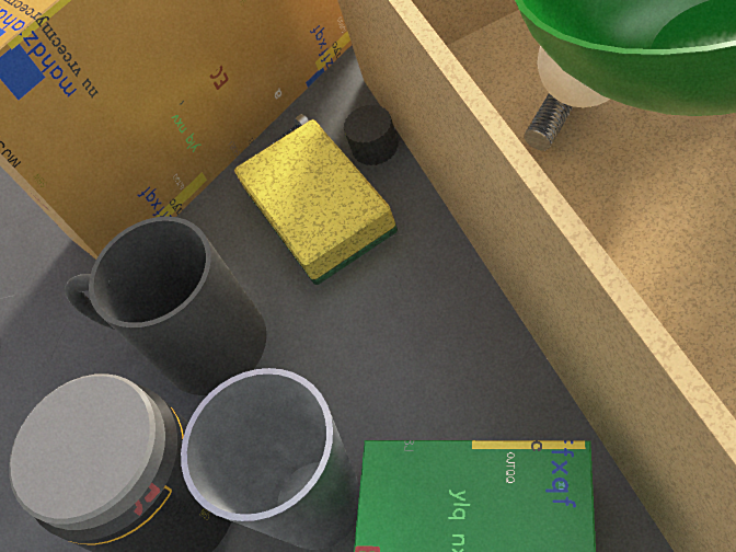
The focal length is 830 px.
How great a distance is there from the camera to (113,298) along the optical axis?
49.5cm

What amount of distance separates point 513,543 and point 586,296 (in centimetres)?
11.6

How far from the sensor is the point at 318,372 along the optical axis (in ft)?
1.710

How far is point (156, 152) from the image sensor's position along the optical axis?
568mm

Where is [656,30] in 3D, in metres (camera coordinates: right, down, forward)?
(0.156, -0.133, 0.445)

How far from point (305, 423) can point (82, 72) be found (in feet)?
0.799

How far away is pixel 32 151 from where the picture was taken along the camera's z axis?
0.497 metres

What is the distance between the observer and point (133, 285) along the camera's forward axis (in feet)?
1.685

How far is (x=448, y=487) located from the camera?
1.276 feet

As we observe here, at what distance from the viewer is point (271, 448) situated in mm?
460

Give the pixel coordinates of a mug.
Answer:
(159,285)

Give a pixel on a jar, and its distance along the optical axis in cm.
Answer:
(110, 470), 39.5 cm

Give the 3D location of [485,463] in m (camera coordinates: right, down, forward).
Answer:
(0.055, 0.088, 0.391)

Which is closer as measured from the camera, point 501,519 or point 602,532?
point 501,519

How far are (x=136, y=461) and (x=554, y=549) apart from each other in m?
0.196

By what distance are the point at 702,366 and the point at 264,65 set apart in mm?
360

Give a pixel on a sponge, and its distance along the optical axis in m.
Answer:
(317, 200), 0.554 m

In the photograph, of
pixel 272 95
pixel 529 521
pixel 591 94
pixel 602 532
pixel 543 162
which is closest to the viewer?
pixel 529 521

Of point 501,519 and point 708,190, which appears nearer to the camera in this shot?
point 501,519

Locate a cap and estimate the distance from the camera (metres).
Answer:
(370,135), 0.577 metres

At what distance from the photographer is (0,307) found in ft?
1.990
